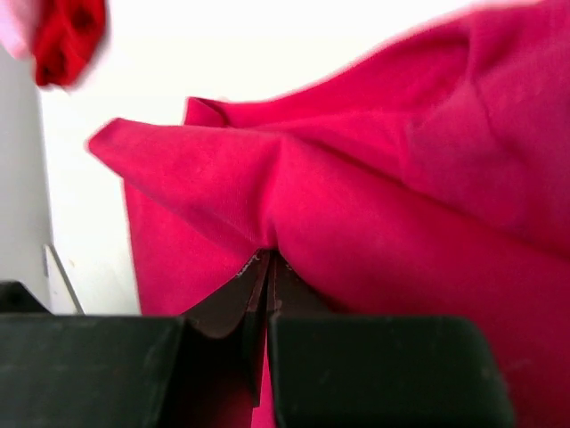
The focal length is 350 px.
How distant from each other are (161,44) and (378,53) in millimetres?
164

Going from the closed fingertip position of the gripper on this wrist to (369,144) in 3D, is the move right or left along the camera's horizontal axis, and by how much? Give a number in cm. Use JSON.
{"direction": "right", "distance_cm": 3.6}

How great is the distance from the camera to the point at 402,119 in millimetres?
116

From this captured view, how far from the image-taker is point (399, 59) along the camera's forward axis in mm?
115

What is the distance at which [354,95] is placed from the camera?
5.13 inches

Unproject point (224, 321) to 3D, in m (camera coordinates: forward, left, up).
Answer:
(0.073, 0.013, -0.021)

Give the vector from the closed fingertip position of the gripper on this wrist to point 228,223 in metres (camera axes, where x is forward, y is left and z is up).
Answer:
(0.001, 0.018, 0.015)

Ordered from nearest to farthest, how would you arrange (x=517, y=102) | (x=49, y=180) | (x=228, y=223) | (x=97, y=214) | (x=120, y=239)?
(x=517, y=102)
(x=228, y=223)
(x=120, y=239)
(x=97, y=214)
(x=49, y=180)

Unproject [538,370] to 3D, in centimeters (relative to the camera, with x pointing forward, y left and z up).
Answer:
(9.1, -6.7, -4.0)

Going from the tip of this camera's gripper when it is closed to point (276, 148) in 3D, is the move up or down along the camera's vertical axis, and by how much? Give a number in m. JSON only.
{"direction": "up", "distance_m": 0.045}

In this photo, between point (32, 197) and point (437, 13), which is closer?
point (437, 13)

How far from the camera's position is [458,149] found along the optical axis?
10.2 cm

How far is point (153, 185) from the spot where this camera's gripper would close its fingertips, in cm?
7.1

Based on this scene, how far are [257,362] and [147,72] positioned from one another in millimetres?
236

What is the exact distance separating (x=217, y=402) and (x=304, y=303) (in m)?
0.039

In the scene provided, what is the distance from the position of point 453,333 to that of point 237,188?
0.389ft

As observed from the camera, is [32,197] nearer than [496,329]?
No

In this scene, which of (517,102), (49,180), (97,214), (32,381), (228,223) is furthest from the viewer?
(49,180)

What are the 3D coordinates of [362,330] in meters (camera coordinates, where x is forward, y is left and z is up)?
(0.034, -0.007, -0.011)

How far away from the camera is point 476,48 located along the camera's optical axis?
97 mm

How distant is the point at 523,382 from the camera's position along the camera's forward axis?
0.094 metres

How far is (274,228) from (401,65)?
7.2cm

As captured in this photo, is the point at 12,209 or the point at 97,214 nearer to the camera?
the point at 97,214

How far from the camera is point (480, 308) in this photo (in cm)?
9.7

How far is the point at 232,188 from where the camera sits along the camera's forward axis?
0.145 meters

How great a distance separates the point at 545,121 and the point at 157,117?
0.229 metres

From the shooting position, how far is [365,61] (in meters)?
0.121
